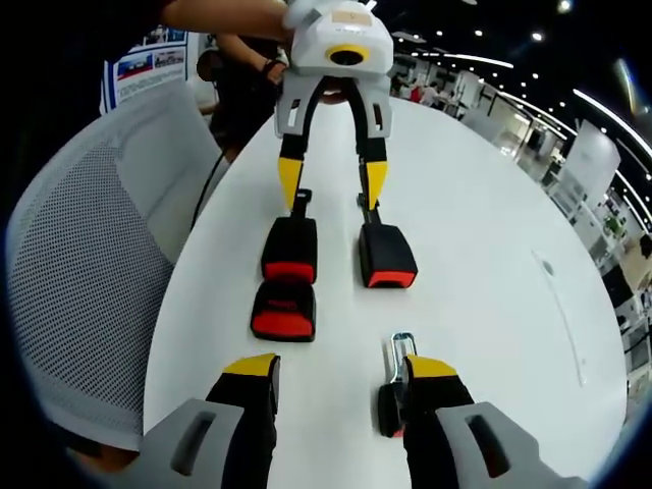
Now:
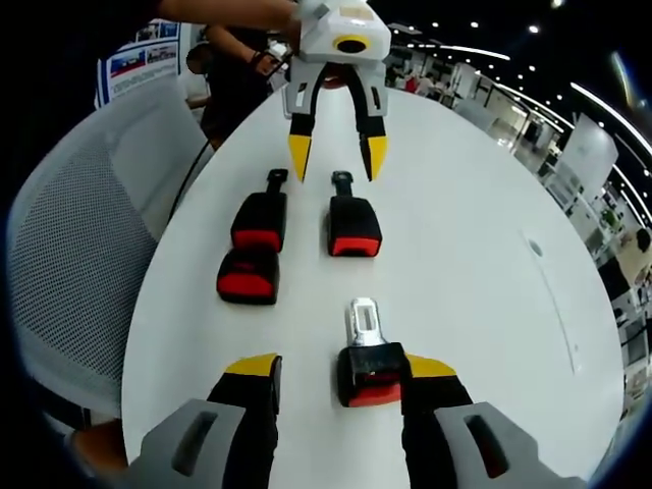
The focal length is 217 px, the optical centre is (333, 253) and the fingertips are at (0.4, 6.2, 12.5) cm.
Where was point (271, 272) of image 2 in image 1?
[311, 310]
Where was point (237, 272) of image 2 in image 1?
[274, 311]
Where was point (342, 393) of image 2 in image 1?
[383, 425]
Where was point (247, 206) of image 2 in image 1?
[274, 233]
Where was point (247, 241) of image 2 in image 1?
[279, 275]
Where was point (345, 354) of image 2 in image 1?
[388, 389]
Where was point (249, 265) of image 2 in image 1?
[286, 303]
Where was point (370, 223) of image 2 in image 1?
[404, 254]
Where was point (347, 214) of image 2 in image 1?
[381, 244]
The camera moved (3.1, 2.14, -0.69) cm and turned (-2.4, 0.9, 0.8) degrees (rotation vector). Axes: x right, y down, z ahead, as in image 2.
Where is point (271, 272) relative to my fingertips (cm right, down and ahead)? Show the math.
Match in image 1: (311, 310)
Lens distortion: small
Without the rotation = (311, 310) rotated by (2.4, -0.9, -0.8) degrees = (309, 301)
Parallax in x = 309 - 271 = 38 px
Pixels from centre = 309 - 333 = -24 px
Depth = (focal length × move right - pixels from centre × move ahead) / parallax = (217 × 3.1 - (-24) × (-0.69)) / 38 = (672.7 - 16.56) / 38 = 656.14 / 38 = 17.3 cm
Right of the camera ≈ -5.1 cm
Down from the camera ≈ 1.5 cm
Offset = (right, down, depth) - fingertips = (-5.1, 1.5, 17.3) - (0.4, 6.2, 12.5) = (-5.5, -4.7, 4.8) cm
Would closing now pinch that exact spot? no
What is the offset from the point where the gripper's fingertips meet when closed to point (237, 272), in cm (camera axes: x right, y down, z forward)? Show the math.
Match in image 1: (274, 311)
Lens distortion: too large to triangulate
Estimated depth ≈ 15.9 cm
Right of the camera ≈ -7.5 cm
Down from the camera ≈ 1.5 cm
Offset = (right, down, depth) - fingertips = (-7.5, 1.5, 15.9) - (0.4, 6.2, 12.5) = (-7.9, -4.7, 3.4) cm
Would closing now pinch that exact spot? no
